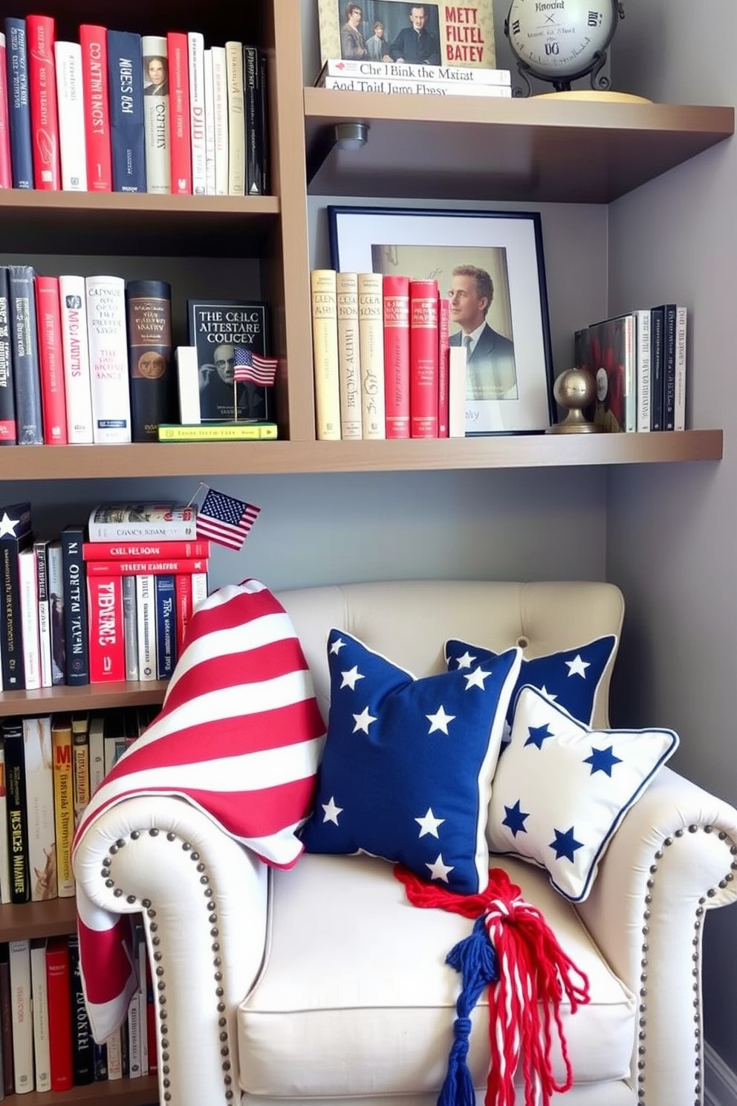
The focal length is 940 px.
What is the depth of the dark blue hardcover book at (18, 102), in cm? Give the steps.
Edge pixels: (15, 18), (23, 189)
Actual size ≈ 26.5 cm
Size in pixels = √((23 - 15)² + (189 - 18)²) = 171 px
Distance from the camera = focal length × actual size / size in pixels = 940 × 26.5 / 171 = 145.7 cm
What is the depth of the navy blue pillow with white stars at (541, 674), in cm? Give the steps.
Edge pixels: (443, 657), (615, 652)
Actual size ≈ 31.2 cm
Size in pixels = √((615 - 443)² + (657 - 652)²) = 172 px
Distance from the camera = focal length × actual size / size in pixels = 940 × 31.2 / 172 = 170.5 cm
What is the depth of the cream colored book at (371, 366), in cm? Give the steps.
Edge pixels: (369, 273), (373, 439)
Actual size ≈ 27.9 cm
Size in pixels = √((373 - 369)² + (439 - 273)²) = 166 px
Distance from the camera = focal length × actual size / size in pixels = 940 × 27.9 / 166 = 158.0 cm
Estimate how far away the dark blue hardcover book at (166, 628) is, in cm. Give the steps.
Edge pixels: (165, 575), (167, 679)
Actual size ≈ 18.7 cm
Size in pixels = √((167 - 165)² + (679 - 575)²) = 104 px
Distance from the camera = focal length × actual size / size in pixels = 940 × 18.7 / 104 = 169.0 cm
